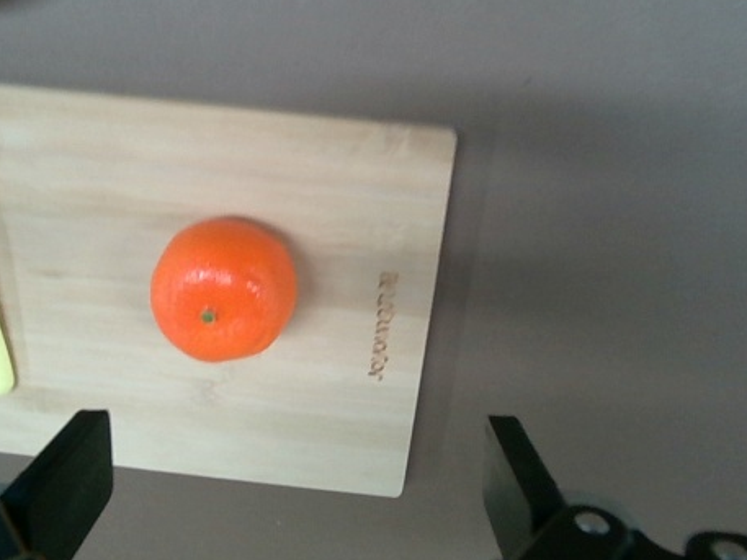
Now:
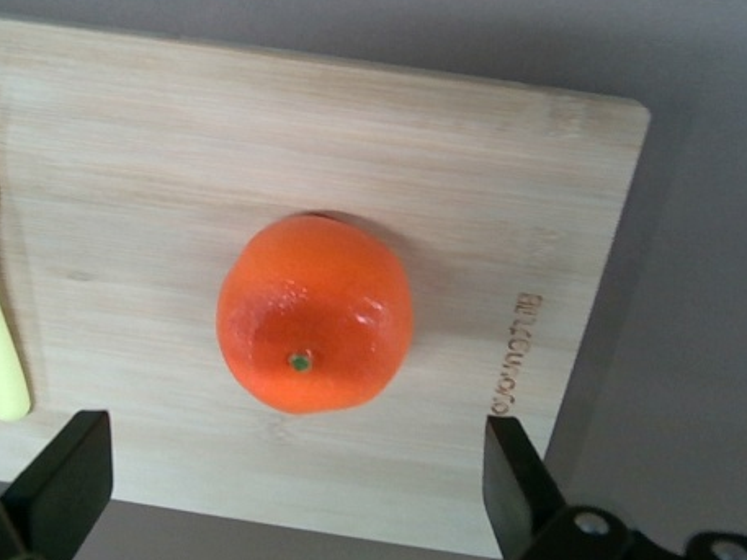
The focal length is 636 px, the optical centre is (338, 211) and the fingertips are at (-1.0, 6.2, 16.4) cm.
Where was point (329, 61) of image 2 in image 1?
[228, 107]
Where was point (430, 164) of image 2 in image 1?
[305, 178]
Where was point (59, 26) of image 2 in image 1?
[37, 89]
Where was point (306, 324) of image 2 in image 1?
[210, 289]
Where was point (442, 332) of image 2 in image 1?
[327, 305]
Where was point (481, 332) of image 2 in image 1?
[355, 304]
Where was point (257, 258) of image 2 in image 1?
[177, 247]
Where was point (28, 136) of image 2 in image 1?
[14, 169]
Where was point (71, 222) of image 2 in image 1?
[46, 233]
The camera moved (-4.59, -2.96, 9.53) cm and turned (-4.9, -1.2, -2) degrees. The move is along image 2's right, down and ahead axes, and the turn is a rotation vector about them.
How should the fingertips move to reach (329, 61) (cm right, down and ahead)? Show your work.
Match in image 1: (228, 107)
Lens distortion: small
With the camera's turn undone = (228, 107) rotated by (4.9, 1.2, 2) degrees = (245, 47)
Shift in x = 245 - 329 = -84 px
Pixels from centre = 245 - 338 = -93 px
Depth = (focal length × move right - pixels from centre × move ahead) / shift = (636 × (-4.59) - (-93) × 9.53) / (-84) = (-2919.24 - (-886.29)) / (-84) = -2032.95 / (-84) = 24.2 cm
Right of the camera = (x - centre x) × depth / focal length = (329 - 338) × 24.2 / 636 = -0.3 cm
Down from the camera = (y - centre y) × depth / focal length = (61 - 211) × 24.2 / 636 = -5.7 cm
Offset = (right, down, depth) - fingertips = (-0.3, -5.7, 24.2) - (-1.0, 6.2, 16.4) = (0.7, -11.9, 7.8) cm
Would the fingertips close on that exact spot? no
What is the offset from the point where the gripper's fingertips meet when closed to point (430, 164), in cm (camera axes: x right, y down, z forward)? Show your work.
Match in image 1: (305, 178)
Lens distortion: small
With the camera's turn undone = (305, 178) rotated by (4.9, 1.2, 2) degrees = (320, 122)
Shift in x = 320 - 430 = -110 px
Pixels from centre = 320 - 338 = -18 px
Depth = (focal length × move right - pixels from centre × move ahead) / shift = (636 × (-4.59) - (-18) × 9.53) / (-110) = (-2919.24 - (-171.54)) / (-110) = -2747.7 / (-110) = 25.0 cm
Right of the camera = (x - centre x) × depth / focal length = (430 - 338) × 25.0 / 636 = 3.6 cm
Down from the camera = (y - centre y) × depth / focal length = (164 - 211) × 25.0 / 636 = -1.8 cm
Offset = (right, down, depth) - fingertips = (3.6, -1.8, 25.0) - (-1.0, 6.2, 16.4) = (4.6, -8.0, 8.6) cm
Would the fingertips close on that exact spot? no
